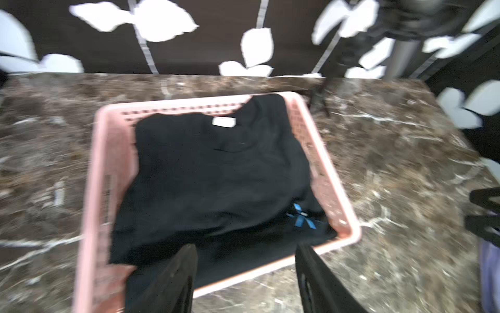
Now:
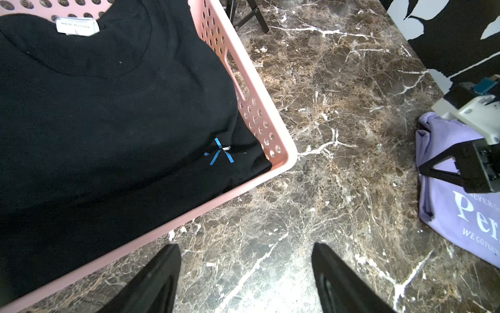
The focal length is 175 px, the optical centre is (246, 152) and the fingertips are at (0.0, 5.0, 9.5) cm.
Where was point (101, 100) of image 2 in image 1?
[228, 166]
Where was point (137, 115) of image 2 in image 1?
[247, 178]
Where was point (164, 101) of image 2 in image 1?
[263, 171]
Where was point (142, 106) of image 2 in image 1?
[250, 173]
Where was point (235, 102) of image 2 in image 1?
[309, 178]
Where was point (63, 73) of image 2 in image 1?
[211, 148]
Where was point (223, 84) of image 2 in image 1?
[303, 165]
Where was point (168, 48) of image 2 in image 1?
[271, 138]
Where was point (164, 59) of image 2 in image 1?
[267, 145]
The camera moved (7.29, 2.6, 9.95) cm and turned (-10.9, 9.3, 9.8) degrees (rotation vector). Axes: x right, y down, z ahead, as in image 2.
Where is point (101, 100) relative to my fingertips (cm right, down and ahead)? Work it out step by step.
In image 1: (228, 166)
Lens distortion: small
Without the rotation = (228, 166) rotated by (10.9, -9.3, -9.8) degrees = (198, 138)
Shift in x = 198 - 101 = 97 px
Pixels from centre = 198 - 246 = -48 px
Depth = (focal length · move right - pixels from centre · move ahead) / shift = (175 · 7.29 - (-48) · 9.95) / 97 = (1275.75 - (-477.6)) / 97 = 1753.35 / 97 = 18.1 cm
Right of the camera ≈ -15.0 cm
Down from the camera ≈ -5.1 cm
From the fingertips = (right, down, depth) - fingertips = (-15.0, -5.1, 18.1) - (0.0, 5.0, 9.5) = (-15.0, -10.1, 8.6) cm
Would closing now pinch that exact spot? no
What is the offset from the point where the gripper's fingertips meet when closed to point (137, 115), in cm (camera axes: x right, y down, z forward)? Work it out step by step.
In image 1: (247, 178)
Lens distortion: small
Without the rotation = (247, 178) rotated by (10.9, -9.3, -9.8) degrees = (220, 147)
Shift in x = 220 - 137 = 83 px
Pixels from centre = 220 - 246 = -26 px
Depth = (focal length · move right - pixels from centre · move ahead) / shift = (175 · 7.29 - (-26) · 9.95) / 83 = (1275.75 - (-258.7)) / 83 = 1534.45 / 83 = 18.5 cm
Right of the camera ≈ -11.5 cm
Down from the camera ≈ -3.7 cm
From the fingertips = (right, down, depth) - fingertips = (-11.5, -3.7, 18.5) - (0.0, 5.0, 9.5) = (-11.5, -8.7, 9.0) cm
Would closing now pinch that exact spot? no
